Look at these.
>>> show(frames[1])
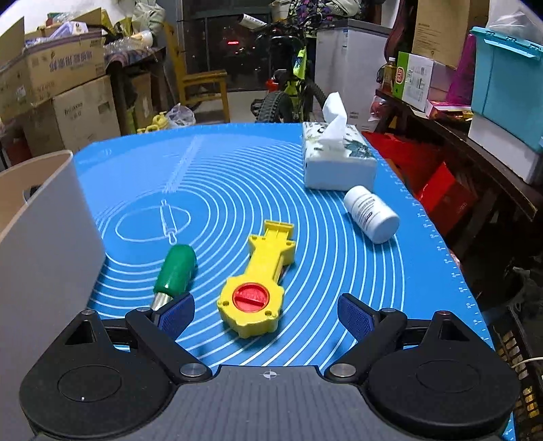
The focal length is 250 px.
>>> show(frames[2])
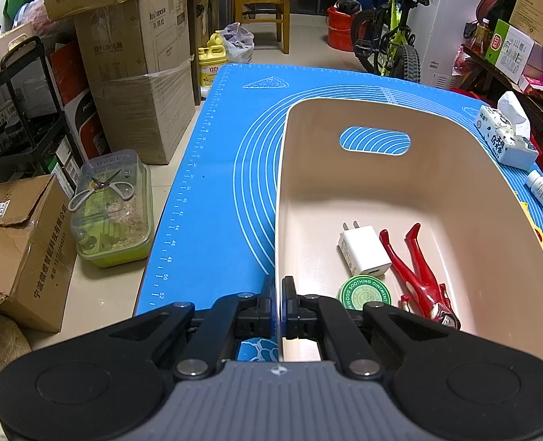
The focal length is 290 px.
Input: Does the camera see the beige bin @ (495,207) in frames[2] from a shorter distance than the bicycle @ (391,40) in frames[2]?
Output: yep
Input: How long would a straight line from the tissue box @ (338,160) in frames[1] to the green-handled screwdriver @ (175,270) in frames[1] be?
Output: Estimated: 219 millimeters.
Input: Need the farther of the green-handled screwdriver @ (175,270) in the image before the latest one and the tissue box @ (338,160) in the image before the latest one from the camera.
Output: I think the tissue box.
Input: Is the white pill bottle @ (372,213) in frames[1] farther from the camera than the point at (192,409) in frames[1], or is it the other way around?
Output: The white pill bottle @ (372,213) in frames[1] is more distant.
